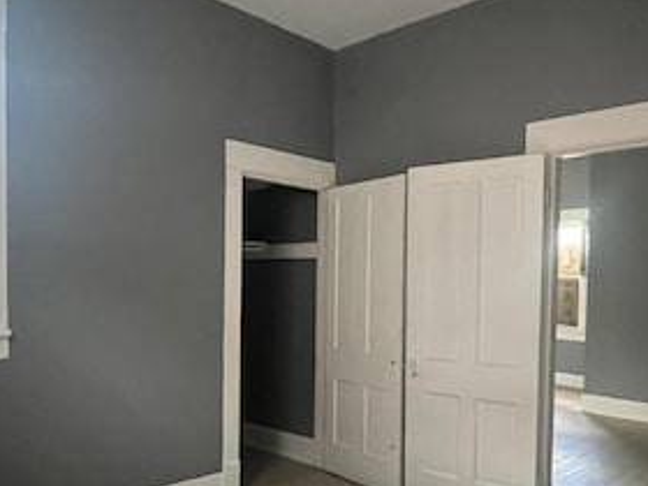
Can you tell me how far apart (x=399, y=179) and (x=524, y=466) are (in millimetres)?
1856

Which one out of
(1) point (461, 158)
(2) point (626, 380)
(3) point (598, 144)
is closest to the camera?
(3) point (598, 144)

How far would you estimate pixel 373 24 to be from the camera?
12.5ft

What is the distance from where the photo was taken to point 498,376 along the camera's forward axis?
118 inches

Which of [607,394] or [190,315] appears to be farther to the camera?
[607,394]

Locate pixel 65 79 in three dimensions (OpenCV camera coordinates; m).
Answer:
(-1.26, -0.78, 2.99)

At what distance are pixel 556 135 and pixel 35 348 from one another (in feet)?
9.43

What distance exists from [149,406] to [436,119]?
2.44m

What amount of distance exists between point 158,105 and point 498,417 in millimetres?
2585

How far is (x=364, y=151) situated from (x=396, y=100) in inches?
16.1

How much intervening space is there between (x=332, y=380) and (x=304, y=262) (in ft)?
3.09

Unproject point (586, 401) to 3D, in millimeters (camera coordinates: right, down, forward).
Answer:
(2912, 1769, 5745)

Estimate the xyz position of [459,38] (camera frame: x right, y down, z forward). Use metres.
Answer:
(0.85, -1.22, 3.52)

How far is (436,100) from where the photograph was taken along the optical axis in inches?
142

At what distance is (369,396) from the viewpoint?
363 centimetres

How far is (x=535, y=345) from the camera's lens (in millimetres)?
2869

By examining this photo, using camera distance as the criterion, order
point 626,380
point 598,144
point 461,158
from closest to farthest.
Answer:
point 598,144
point 461,158
point 626,380

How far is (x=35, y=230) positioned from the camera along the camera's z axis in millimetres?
2821

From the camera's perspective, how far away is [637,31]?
9.06 ft

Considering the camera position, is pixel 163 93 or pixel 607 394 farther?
pixel 607 394

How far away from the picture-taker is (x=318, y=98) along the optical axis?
4128 mm

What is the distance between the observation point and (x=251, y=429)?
4641 millimetres
